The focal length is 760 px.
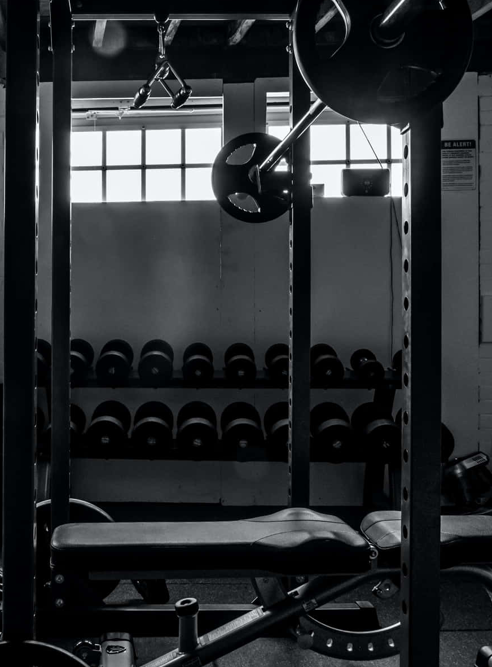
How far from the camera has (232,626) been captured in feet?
6.72

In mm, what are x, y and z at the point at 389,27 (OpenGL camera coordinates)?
(244, 524, -1294)

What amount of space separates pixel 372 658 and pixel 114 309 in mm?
2752

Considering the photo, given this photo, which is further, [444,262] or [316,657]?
[444,262]

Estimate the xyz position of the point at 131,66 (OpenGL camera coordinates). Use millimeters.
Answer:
(-677, 1572, -4369)

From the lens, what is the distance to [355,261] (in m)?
4.45

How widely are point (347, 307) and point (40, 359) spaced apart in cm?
181

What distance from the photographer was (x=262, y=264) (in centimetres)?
442

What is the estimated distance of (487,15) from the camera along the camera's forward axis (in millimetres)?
4395

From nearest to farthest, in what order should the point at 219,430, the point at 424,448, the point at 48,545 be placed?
the point at 424,448, the point at 48,545, the point at 219,430

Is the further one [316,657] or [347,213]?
[347,213]

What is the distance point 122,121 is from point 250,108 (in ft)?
2.67

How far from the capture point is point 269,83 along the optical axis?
14.4 feet

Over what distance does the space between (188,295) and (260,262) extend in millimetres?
464

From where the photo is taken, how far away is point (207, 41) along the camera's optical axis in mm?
4356

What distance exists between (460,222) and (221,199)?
218 cm

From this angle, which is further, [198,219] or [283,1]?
[198,219]

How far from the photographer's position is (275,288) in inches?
174

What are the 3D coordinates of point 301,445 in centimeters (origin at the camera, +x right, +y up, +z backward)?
(17, -34, -235)

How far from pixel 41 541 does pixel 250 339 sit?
7.40 ft

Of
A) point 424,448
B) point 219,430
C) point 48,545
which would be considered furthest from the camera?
point 219,430

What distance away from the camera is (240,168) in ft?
8.70

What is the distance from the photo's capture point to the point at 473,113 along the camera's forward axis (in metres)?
4.43
